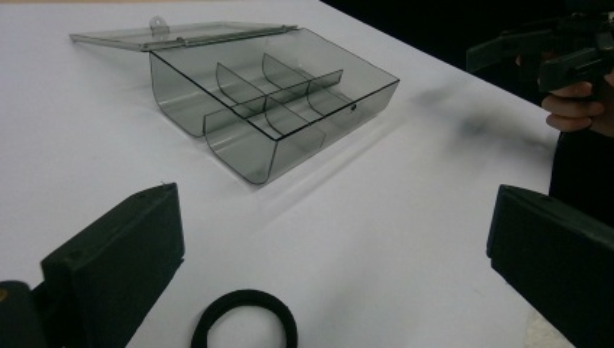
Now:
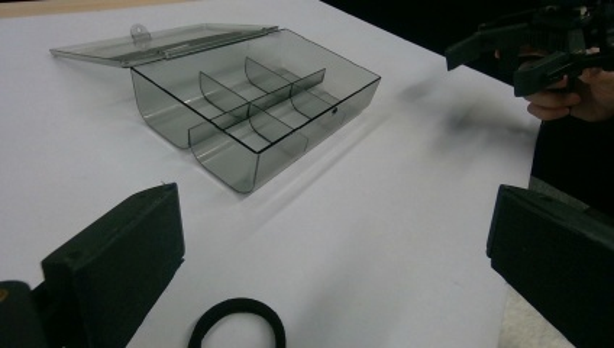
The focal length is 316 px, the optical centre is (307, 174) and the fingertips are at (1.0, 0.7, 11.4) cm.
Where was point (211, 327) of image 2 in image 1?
[218, 318]
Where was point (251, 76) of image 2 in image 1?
[268, 73]
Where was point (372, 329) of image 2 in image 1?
[389, 333]
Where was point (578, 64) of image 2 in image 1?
[608, 61]
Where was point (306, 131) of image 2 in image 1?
[324, 125]
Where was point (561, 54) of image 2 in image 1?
[589, 50]
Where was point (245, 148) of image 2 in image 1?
[263, 135]
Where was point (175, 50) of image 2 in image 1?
[195, 38]
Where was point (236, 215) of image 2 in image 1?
[248, 206]
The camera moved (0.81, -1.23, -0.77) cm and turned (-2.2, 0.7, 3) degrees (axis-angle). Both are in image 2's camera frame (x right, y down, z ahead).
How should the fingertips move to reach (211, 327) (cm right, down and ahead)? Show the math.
Match in image 1: (218, 318)
Lens distortion: small
Without the rotation = (218, 318) rotated by (2.2, -0.7, -3) degrees = (223, 309)
Disparity in y = 309 − 327 = -18 px
Pixels from centre = 309 − 174 = 135 px
Depth = (focal length × move down − pixels from centre × move ahead) / disparity = (316 × (-1.23) − 135 × (-0.77)) / (-18) = (-388.68 − (-103.95)) / (-18) = -284.73 / (-18) = 15.8 cm
Right of the camera = (x − centre x) × depth / focal length = (211 − 307) × 15.8 / 316 = -4.8 cm
Down from the camera = (y − centre y) × depth / focal length = (327 − 174) × 15.8 / 316 = 7.7 cm
Offset = (right, down, depth) − fingertips = (-4.8, 7.7, 15.8) − (1.0, 0.7, 11.4) = (-5.8, 7.0, 4.4) cm
Between the fingers? no
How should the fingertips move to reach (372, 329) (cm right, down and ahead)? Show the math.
Match in image 1: (389, 333)
Lens distortion: small
Without the rotation = (389, 333) rotated by (2.2, -0.7, -3) degrees = (391, 313)
Disparity in x = 391 − 372 = 19 px
Pixels from centre = 391 − 307 = 84 px
Depth = (focal length × move right − pixels from centre × move ahead) / disparity = (316 × 0.81 − 84 × (-0.77)) / 19 = (255.96 − (-64.68)) / 19 = 320.64 / 19 = 16.9 cm
Right of the camera = (x − centre x) × depth / focal length = (372 − 307) × 16.9 / 316 = 3.5 cm
Down from the camera = (y − centre y) × depth / focal length = (329 − 174) × 16.9 / 316 = 8.3 cm
Offset = (right, down, depth) − fingertips = (3.5, 8.3, 16.9) − (1.0, 0.7, 11.4) = (2.5, 7.6, 5.5) cm
Between the fingers? no
